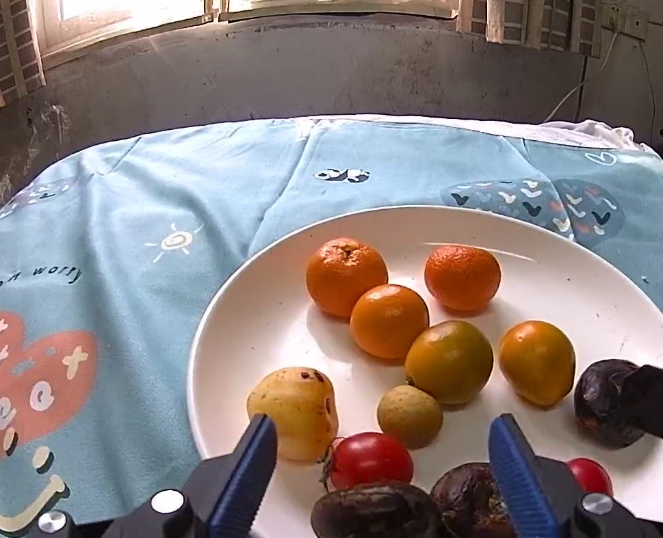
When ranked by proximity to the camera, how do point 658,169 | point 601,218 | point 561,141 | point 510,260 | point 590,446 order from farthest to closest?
point 561,141 → point 658,169 → point 601,218 → point 510,260 → point 590,446

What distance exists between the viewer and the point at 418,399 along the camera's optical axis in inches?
6.55

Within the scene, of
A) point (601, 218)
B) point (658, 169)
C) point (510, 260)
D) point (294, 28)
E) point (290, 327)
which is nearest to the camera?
point (290, 327)

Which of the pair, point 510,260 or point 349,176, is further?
point 349,176

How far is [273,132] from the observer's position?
0.51m

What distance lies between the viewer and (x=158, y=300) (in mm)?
256

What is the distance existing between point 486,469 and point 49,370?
243mm

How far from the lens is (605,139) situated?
515 millimetres

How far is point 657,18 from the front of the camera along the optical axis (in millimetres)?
770

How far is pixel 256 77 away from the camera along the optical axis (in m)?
0.92

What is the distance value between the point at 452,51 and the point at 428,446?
3.208 ft

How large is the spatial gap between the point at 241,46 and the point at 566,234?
2.852 feet

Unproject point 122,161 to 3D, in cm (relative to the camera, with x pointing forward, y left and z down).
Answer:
(48.4, 27.0, -14.2)

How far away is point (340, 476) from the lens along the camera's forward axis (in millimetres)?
143

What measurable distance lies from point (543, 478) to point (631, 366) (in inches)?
5.39

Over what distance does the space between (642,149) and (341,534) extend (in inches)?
24.73

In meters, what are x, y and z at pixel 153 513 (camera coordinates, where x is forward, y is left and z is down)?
(0.069, 0.037, 0.047)

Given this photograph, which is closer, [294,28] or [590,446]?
[590,446]

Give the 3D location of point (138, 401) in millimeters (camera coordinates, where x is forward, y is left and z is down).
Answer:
(191, 100, 64)

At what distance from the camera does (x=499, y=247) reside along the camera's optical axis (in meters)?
0.28

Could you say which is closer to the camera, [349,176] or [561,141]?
[349,176]

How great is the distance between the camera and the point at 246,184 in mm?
397

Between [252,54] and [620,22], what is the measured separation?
0.97 m
